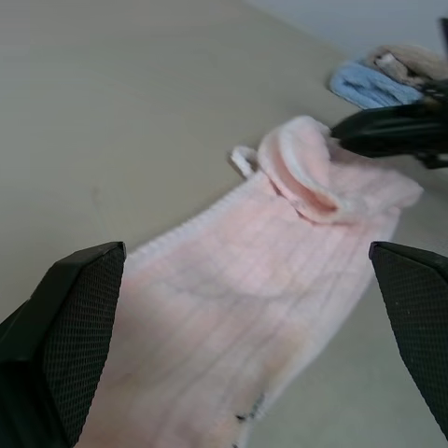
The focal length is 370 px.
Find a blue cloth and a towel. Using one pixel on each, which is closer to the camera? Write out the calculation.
Blue cloth: at (357, 83), depth ≈ 48.8 cm
Towel: at (234, 299), depth ≈ 19.6 cm
Comparison: 19.6 < 48.8
Answer: towel
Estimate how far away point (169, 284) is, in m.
0.187
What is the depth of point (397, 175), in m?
0.342
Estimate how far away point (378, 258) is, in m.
0.101
